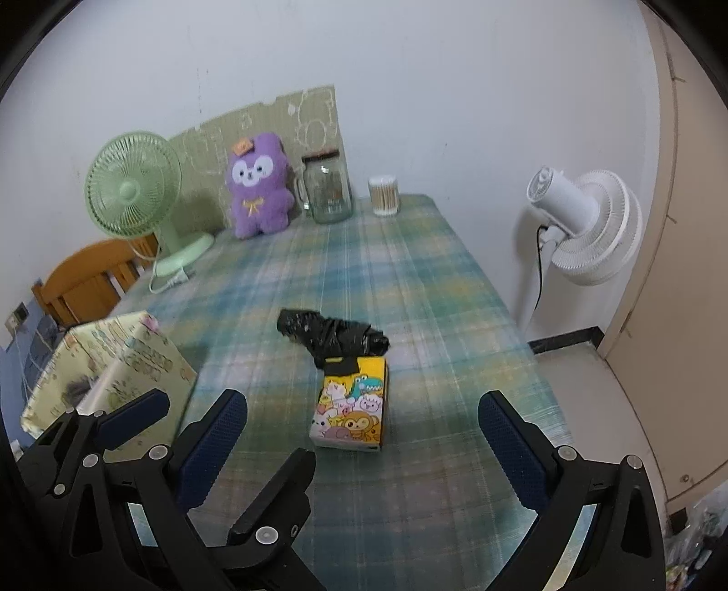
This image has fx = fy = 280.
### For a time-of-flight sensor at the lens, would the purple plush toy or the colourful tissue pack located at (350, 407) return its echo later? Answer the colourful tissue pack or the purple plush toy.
the purple plush toy

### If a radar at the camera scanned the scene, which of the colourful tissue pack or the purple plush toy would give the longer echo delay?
the purple plush toy

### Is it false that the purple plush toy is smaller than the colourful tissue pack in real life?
yes

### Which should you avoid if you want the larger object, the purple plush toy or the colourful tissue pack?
the colourful tissue pack

